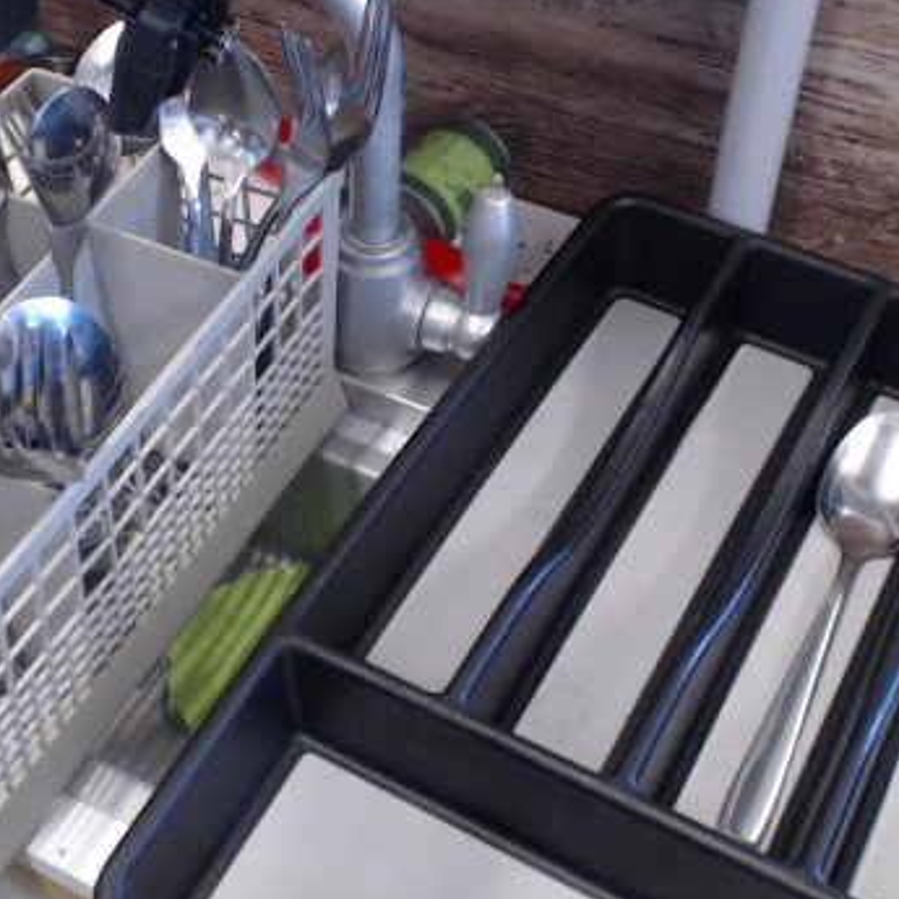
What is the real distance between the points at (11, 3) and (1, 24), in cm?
0.7
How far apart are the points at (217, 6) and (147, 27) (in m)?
0.020
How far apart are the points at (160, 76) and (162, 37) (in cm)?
1.5
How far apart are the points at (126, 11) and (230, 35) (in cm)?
2.9
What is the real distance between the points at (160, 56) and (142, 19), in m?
0.011
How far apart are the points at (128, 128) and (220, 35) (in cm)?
4.8
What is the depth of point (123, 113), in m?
0.460
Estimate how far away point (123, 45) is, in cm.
43.9
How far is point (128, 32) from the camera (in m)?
0.434
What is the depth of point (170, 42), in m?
0.433
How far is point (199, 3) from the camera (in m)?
0.438
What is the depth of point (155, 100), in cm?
45.2
